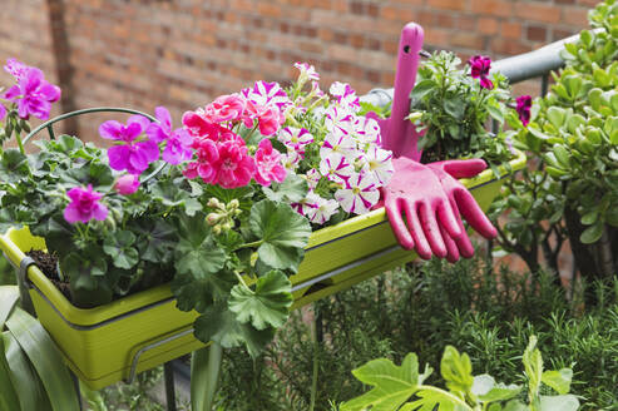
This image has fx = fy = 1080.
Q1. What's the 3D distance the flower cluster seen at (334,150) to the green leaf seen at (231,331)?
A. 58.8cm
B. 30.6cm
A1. B. 30.6cm

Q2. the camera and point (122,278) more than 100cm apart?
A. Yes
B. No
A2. A. Yes

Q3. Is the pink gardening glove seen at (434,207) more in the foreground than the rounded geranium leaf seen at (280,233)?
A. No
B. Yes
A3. A. No

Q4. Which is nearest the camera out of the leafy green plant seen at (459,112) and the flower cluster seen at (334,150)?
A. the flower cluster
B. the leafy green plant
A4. A. the flower cluster

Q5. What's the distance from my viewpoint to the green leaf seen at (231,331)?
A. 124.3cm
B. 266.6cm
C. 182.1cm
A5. A. 124.3cm

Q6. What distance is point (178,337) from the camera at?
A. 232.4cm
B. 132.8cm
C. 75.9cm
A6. B. 132.8cm

